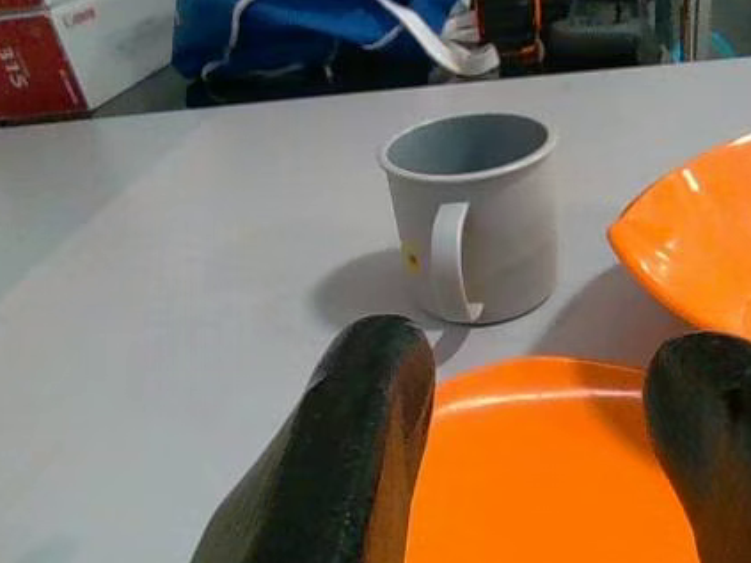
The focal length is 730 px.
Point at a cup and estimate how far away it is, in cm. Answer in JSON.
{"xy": [471, 176], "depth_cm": 29.4}
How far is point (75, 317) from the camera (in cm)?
39.7
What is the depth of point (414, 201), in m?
0.31
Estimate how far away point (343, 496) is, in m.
0.06
